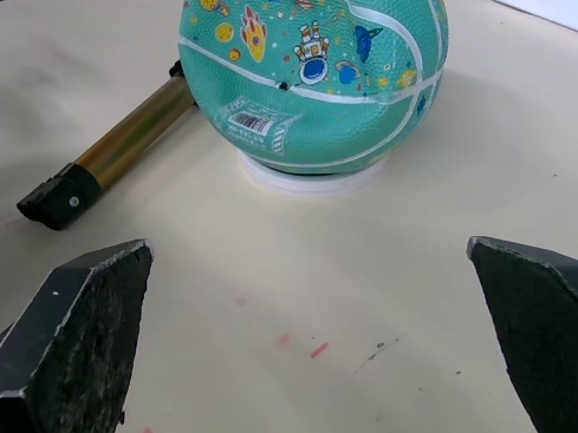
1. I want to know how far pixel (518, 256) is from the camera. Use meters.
0.085 meters
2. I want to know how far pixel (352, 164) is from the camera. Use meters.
0.276 meters
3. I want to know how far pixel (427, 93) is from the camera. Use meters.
0.269 meters
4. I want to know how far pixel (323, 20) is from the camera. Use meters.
0.270 meters
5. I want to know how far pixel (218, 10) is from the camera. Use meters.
0.301 meters
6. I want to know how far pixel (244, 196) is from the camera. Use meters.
0.345 meters
